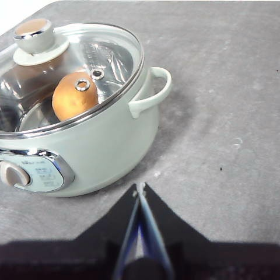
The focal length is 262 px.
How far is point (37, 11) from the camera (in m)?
0.933
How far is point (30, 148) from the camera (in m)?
0.273
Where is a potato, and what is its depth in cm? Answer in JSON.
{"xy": [74, 96], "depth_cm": 35.2}
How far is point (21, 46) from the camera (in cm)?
30.6
